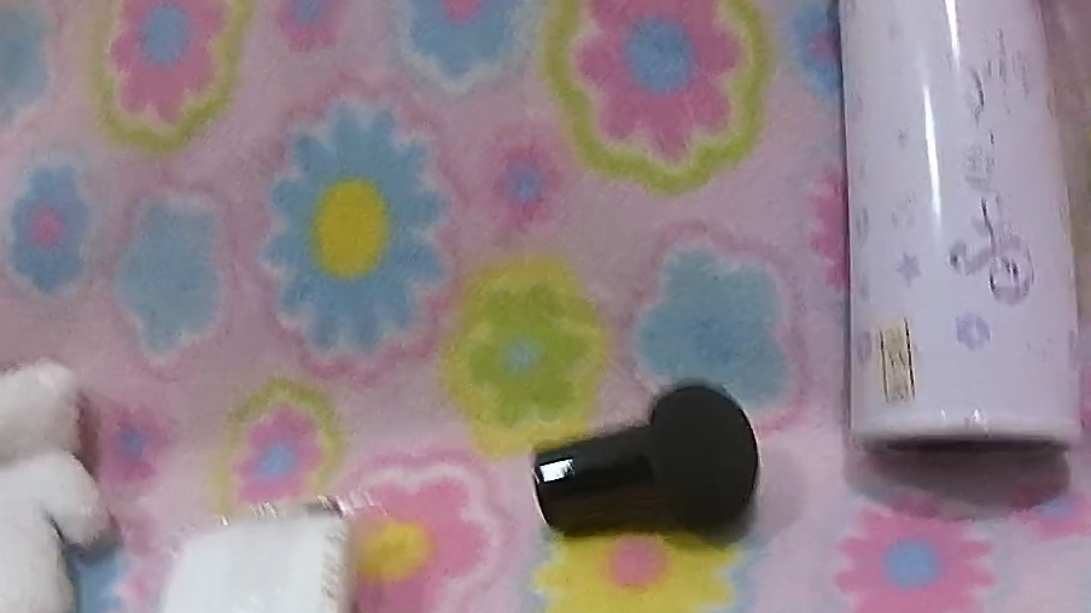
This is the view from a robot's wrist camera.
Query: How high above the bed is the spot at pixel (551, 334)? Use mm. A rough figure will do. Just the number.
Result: 33
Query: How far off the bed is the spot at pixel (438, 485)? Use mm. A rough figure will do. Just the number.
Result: 0
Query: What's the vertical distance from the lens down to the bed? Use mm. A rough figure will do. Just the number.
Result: 151
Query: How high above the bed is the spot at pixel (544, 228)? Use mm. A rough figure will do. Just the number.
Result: 61
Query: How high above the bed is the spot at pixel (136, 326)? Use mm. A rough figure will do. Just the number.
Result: 49
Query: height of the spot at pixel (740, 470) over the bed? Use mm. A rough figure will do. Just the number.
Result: 19
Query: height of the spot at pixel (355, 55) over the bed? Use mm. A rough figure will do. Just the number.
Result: 118
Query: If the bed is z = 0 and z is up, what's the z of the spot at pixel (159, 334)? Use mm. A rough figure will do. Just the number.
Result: 46
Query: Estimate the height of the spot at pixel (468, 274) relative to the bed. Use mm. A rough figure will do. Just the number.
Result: 51
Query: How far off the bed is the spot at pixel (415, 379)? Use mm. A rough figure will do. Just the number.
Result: 24
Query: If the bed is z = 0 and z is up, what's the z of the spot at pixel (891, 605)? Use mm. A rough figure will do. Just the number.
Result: 0
